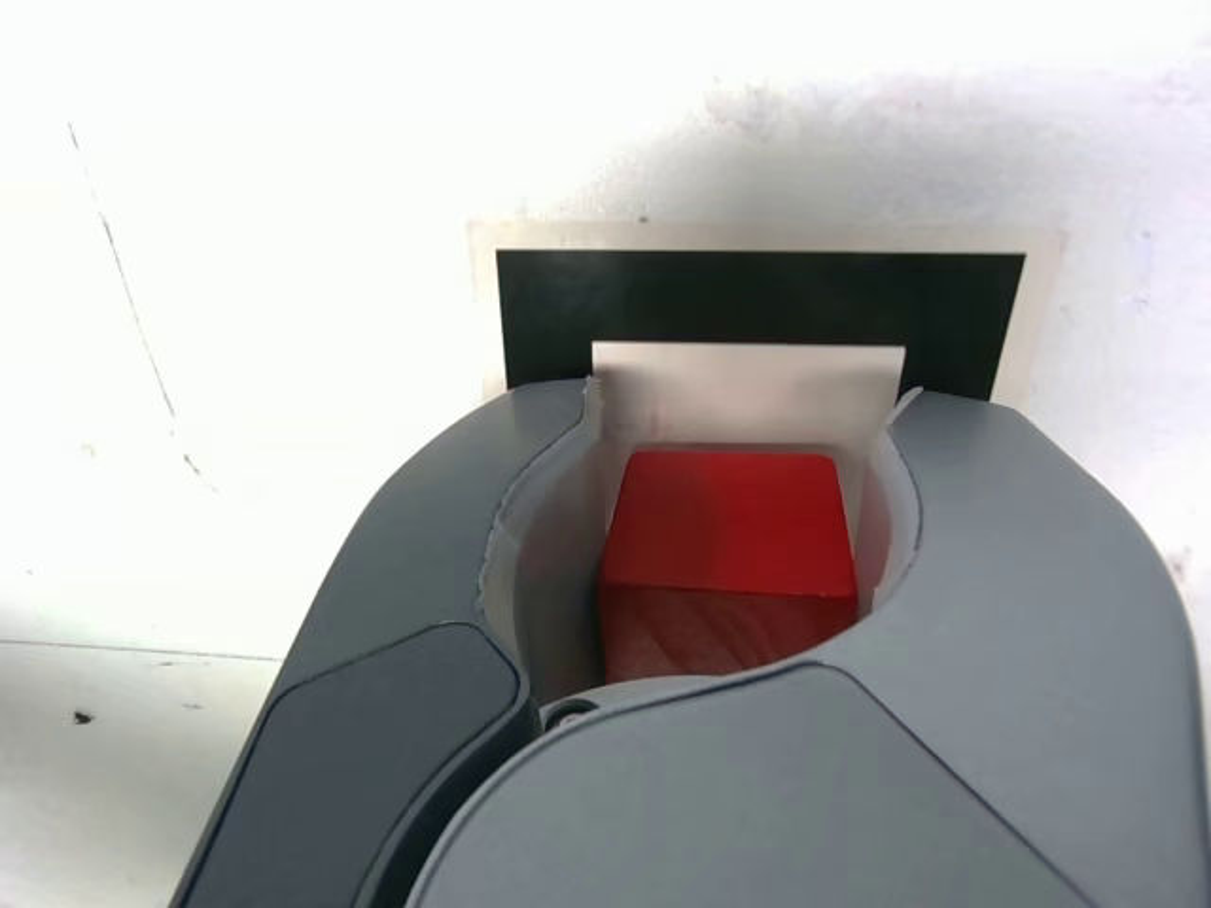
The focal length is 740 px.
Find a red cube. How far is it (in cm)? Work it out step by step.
Position in the image: (725, 576)
Edge pixels: (600, 568), (848, 550)
Size in the image = sqrt((848 - 600)^2 + (568 - 550)^2) = 249 px
Physical size ≈ 4.0 cm
Depth = focal length * physical size / size in the image = 740 * 4.0 / 249 = 11.9 cm
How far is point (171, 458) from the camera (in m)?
0.17
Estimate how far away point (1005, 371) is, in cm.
14.3
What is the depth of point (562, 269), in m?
0.14
